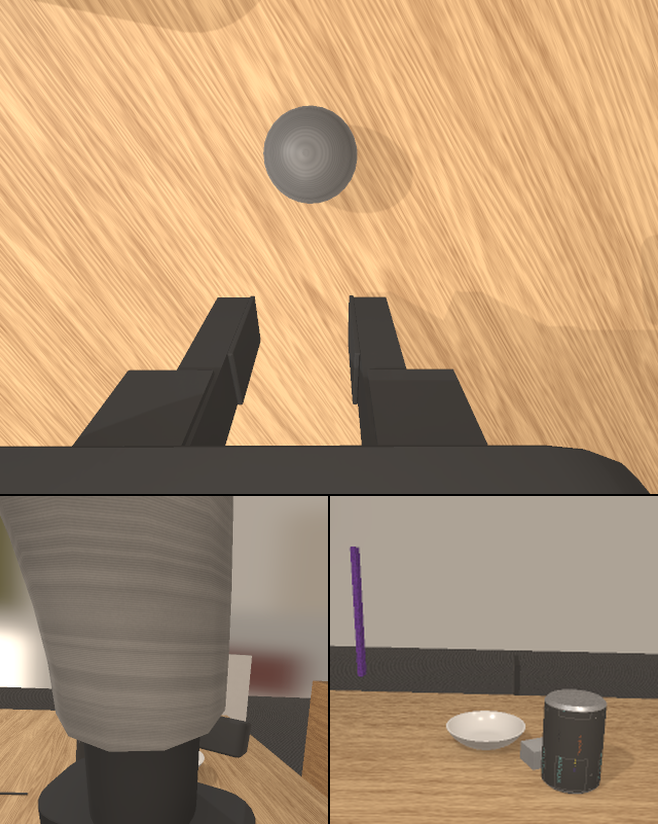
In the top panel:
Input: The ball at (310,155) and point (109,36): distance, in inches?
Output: Just about 4.7 in.
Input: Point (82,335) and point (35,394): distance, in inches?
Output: Just about 2.2 in.
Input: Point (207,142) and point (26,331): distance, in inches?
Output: Just about 6.2 in.
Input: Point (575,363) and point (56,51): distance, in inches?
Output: Just about 12.2 in.
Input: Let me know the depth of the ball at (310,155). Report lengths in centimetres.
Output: 11.1 cm from the camera.
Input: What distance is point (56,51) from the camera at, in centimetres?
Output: Depth: 14.4 cm.
